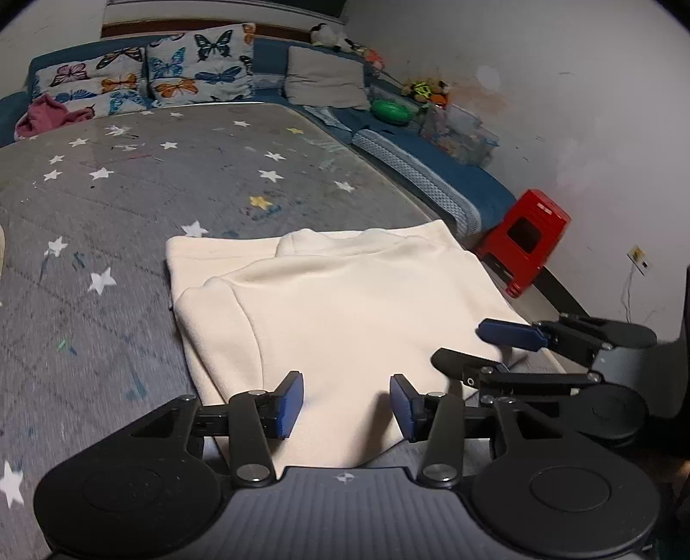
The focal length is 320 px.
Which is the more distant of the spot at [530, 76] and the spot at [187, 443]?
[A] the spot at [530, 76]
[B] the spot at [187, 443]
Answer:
A
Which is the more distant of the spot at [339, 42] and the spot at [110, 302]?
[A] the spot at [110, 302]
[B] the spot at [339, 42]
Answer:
B
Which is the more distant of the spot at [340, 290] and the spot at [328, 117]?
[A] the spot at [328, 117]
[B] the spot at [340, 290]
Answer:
A
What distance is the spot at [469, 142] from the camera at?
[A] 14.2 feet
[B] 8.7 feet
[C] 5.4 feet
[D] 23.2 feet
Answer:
C
